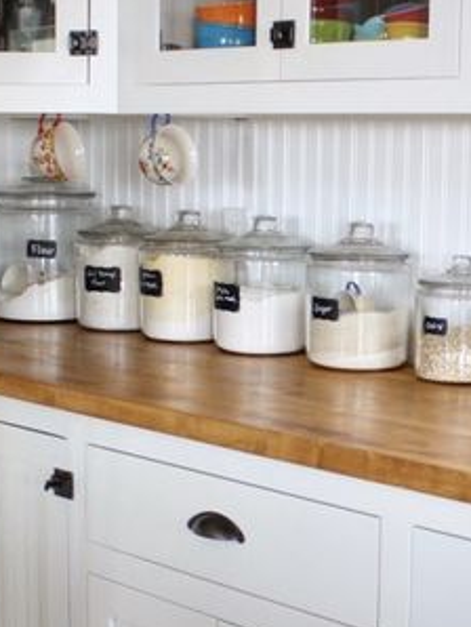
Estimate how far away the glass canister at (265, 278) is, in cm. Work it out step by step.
Edges: (262, 216), (257, 357)
True span ≈ 25.1 cm
Span in the image = √((262 - 257)² + (357 - 216)²) = 141 px
Focal length ≈ 1500 px
Depth = focal length · true span / span in the image = 1500 · 25.1 / 141 = 267.0 cm
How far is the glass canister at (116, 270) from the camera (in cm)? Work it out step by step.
Edges: (114, 206), (103, 333)
True span ≈ 24.8 cm
Span in the image = √((114 - 103)² + (333 - 206)²) = 127 px
Depth = focal length · true span / span in the image = 1500 · 24.8 / 127 = 292.9 cm
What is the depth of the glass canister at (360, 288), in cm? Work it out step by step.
Edges: (359, 221), (359, 373)
True span ≈ 25.8 cm
Span in the image = 373 - 221 = 152 px
Depth = focal length · true span / span in the image = 1500 · 25.8 / 152 = 254.6 cm
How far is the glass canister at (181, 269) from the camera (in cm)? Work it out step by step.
Edges: (186, 210), (169, 344)
True span ≈ 25.2 cm
Span in the image = √((186 - 169)² + (344 - 210)²) = 135 px
Depth = focal length · true span / span in the image = 1500 · 25.2 / 135 = 280.0 cm
